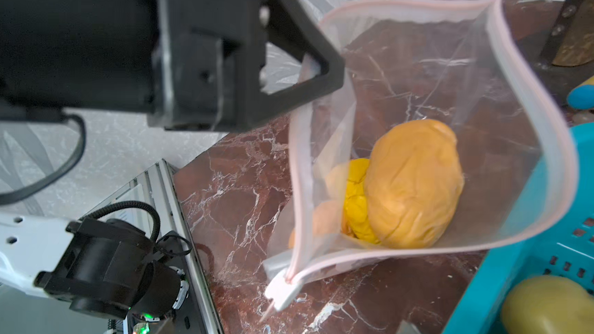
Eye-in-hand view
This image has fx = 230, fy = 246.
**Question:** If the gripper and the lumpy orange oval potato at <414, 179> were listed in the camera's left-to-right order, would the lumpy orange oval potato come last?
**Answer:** yes

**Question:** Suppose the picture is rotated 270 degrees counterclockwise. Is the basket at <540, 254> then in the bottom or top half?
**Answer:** bottom

